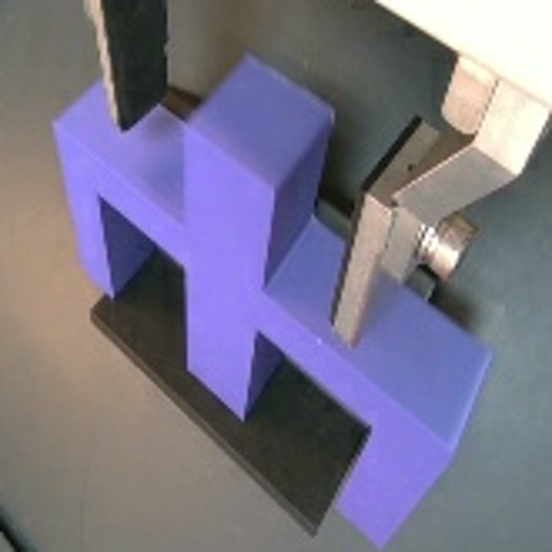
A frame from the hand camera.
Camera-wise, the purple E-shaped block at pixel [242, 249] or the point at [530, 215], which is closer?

the purple E-shaped block at pixel [242, 249]

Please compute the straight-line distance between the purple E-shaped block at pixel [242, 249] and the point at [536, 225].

about 0.114 metres

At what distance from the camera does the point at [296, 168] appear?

about 0.141 metres

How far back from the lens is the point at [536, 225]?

about 0.202 metres

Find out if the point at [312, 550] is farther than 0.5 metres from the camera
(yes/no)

no

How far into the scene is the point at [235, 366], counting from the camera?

about 0.192 metres

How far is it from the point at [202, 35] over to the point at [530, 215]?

about 0.147 metres

